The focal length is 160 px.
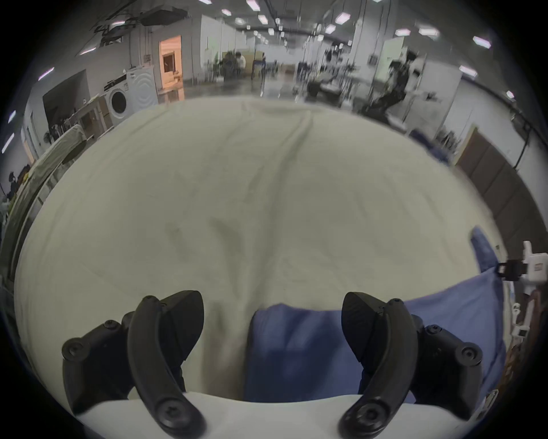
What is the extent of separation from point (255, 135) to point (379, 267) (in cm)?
29.0

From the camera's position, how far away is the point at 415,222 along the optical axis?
186mm

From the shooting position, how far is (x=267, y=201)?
0.175 m

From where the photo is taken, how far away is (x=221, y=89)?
10.307 ft

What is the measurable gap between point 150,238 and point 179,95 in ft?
15.898

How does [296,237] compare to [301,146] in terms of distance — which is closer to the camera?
[296,237]

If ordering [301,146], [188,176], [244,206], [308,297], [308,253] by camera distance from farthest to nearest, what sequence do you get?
[301,146] → [188,176] → [244,206] → [308,253] → [308,297]

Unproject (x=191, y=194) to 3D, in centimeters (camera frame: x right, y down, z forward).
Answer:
(-9.6, -3.0, 17.2)

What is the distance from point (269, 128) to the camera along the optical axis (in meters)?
0.310

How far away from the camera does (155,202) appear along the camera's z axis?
16.0 centimetres

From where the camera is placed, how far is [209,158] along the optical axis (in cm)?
22.1

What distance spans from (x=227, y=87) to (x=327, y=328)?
16.042 feet

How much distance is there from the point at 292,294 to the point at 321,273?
0.032m

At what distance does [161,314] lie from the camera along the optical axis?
0.055m

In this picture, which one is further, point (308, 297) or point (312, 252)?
point (312, 252)

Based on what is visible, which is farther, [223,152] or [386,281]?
[223,152]

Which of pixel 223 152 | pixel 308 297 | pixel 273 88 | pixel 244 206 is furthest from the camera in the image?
pixel 273 88

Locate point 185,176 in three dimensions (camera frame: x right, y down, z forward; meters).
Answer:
(-0.119, -0.058, 0.191)

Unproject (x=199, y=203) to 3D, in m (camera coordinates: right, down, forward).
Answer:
(-0.082, -0.018, 0.164)

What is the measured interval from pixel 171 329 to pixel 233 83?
5472mm

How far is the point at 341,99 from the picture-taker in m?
2.743

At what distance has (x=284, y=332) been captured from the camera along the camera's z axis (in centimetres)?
9.5

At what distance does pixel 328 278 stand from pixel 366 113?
2589mm
